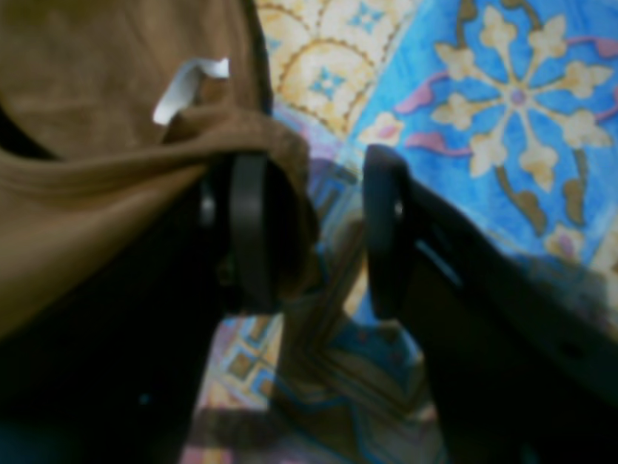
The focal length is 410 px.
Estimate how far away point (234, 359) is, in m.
0.14
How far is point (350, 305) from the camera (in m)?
0.14
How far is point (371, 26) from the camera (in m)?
0.15
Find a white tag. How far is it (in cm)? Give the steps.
Location: (189, 87)
Endpoints: (152, 114), (218, 60)
Size in pixels = √((218 - 152)² + (114 - 60)²) = 85 px
Physical size ≈ 2.8 cm
Distance from the camera = focal length × physical size / size in pixels = 410 × 2.8 / 85 = 13.5 cm
